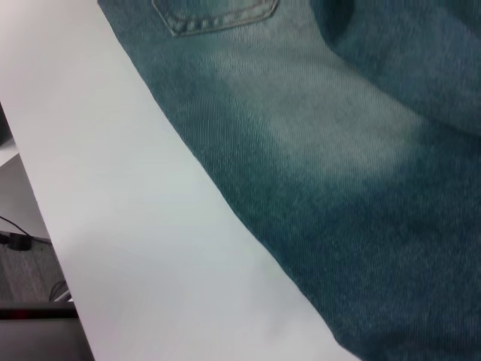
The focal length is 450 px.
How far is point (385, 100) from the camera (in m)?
0.23
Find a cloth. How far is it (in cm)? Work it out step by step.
Location: (356, 187)
Opposite edges: (240, 219), (392, 97)
Size in pixels = sqrt((392 - 240)**2 + (219 - 97)**2) = 195 px
Real size ~ 10.0 cm
Distance = focal length * real size / size in pixels = 450 * 10.0 / 195 = 23.1 cm
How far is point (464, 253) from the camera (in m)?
0.20
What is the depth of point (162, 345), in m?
0.25
